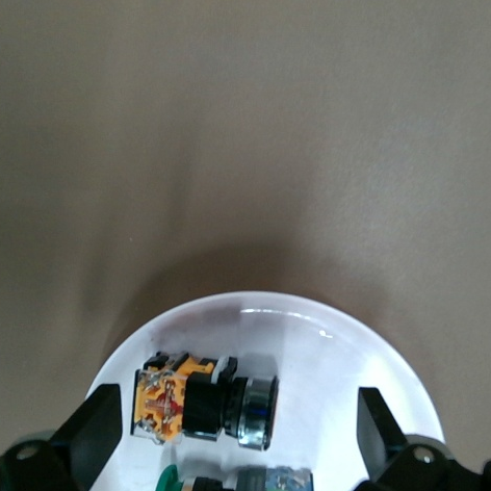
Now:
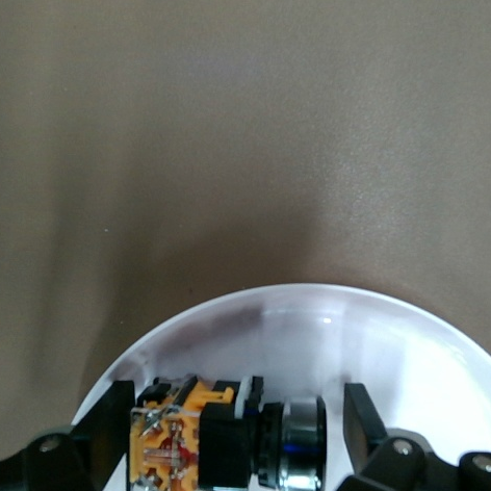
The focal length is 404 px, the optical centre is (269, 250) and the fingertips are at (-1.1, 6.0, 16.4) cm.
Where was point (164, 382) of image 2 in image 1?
[164, 355]
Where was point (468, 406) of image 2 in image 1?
[387, 392]
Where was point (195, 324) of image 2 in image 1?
[190, 314]
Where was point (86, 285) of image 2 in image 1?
[115, 279]
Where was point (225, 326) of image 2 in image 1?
[213, 318]
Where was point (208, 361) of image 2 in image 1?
[198, 343]
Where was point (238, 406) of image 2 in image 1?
[214, 375]
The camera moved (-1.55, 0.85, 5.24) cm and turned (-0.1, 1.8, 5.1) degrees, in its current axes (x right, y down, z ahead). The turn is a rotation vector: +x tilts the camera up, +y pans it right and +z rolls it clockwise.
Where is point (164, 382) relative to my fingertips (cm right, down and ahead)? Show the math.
Same point in image 1: (164, 355)
Lens distortion: small
Without the rotation = (164, 355) rotated by (0.1, -1.8, -5.1) degrees = (160, 365)
Parallax in y = 365 − 382 = -17 px
Pixels from centre = 365 − 250 = 115 px
Depth = (focal length × move down − pixels from centre × move ahead) ÷ parallax = (404 × 0.85 − 115 × 5.24) ÷ (-17) = (343.4 − 602.6) ÷ (-17) = -259.2 ÷ (-17) = 15.2 cm
Right of the camera = (x − centre x) × depth ÷ focal length = (164 − 269) × 15.2 ÷ 404 = -4.0 cm
Down from the camera = (y − centre y) × depth ÷ focal length = (382 − 250) × 15.2 ÷ 404 = 5.0 cm
Offset = (right, down, depth) − fingertips = (-4.0, 5.0, 15.2) − (-1.1, 6.0, 16.4) = (-2.9, -1.0, -1.2) cm
Would closing now pinch that exact spot? maybe
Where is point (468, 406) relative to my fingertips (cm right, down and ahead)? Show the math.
Same point in image 1: (387, 392)
Lens distortion: small
Without the rotation = (387, 392) rotated by (0.1, -1.8, -5.1) degrees = (385, 380)
Parallax in x = 385 − 468 = -83 px
Pixels from centre = 385 − 269 = 116 px
Depth = (focal length × move right − pixels from centre × move ahead) ÷ parallax = (404 × (-1.55) − 116 × 5.24) ÷ (-83) = (-626.2 − 607.84) ÷ (-83) = -1234.04 ÷ (-83) = 14.9 cm
Right of the camera = (x − centre x) × depth ÷ focal length = (468 − 269) × 14.9 ÷ 404 = 7.3 cm
Down from the camera = (y − centre y) × depth ÷ focal length = (406 − 250) × 14.9 ÷ 404 = 5.8 cm
Offset = (right, down, depth) − fingertips = (7.3, 5.8, 14.9) − (-1.1, 6.0, 16.4) = (8.4, -0.2, -1.5) cm
Would closing now pinch that exact spot? no
